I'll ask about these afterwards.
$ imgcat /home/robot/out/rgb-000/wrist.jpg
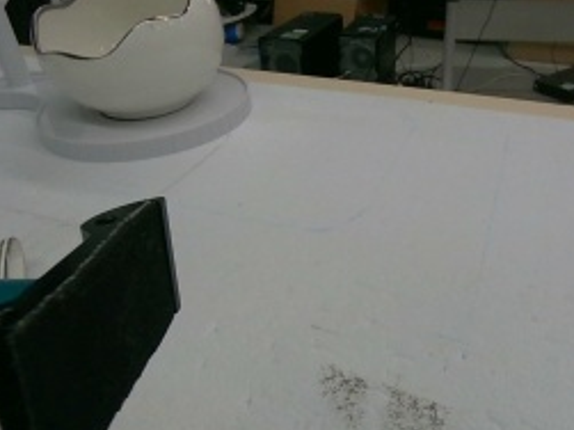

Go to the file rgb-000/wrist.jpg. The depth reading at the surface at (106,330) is 0.076 metres.
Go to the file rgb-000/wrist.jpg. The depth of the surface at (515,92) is 2.042 metres.
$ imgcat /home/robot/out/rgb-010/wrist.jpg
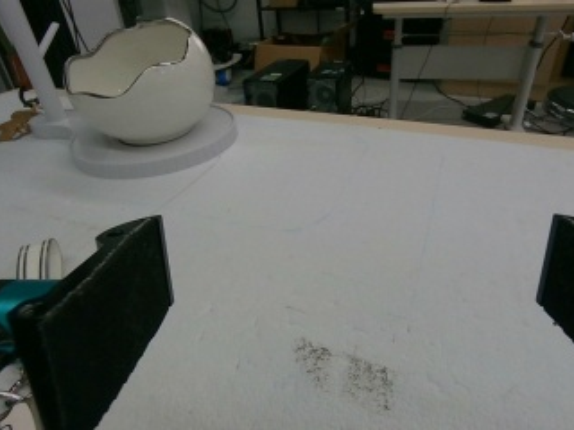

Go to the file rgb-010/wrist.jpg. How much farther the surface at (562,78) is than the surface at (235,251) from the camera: 1.844 metres.
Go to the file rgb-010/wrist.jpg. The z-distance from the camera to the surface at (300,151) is 0.384 metres.
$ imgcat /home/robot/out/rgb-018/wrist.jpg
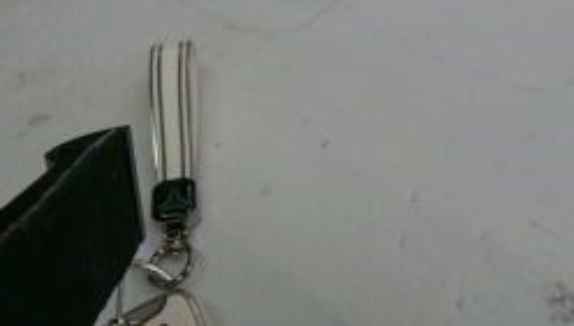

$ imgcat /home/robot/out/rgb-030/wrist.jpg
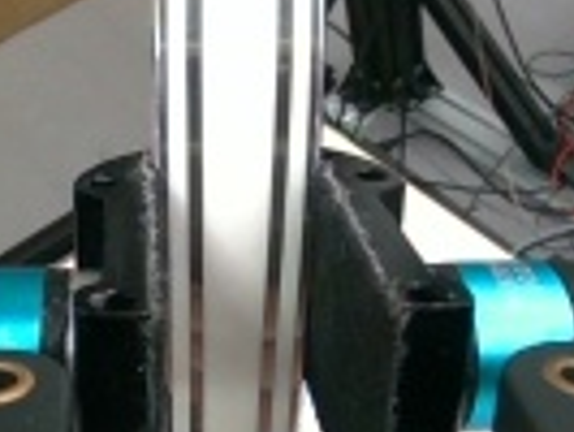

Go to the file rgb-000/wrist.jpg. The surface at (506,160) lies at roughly 0.321 metres from the camera.
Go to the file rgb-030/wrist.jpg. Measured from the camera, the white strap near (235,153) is 0.086 metres away.
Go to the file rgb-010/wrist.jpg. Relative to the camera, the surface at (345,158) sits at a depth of 0.362 metres.
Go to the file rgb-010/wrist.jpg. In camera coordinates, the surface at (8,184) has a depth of 0.372 metres.
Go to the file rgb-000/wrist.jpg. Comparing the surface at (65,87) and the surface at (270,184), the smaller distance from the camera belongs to the surface at (270,184).
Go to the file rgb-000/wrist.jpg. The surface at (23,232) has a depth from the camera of 0.308 metres.
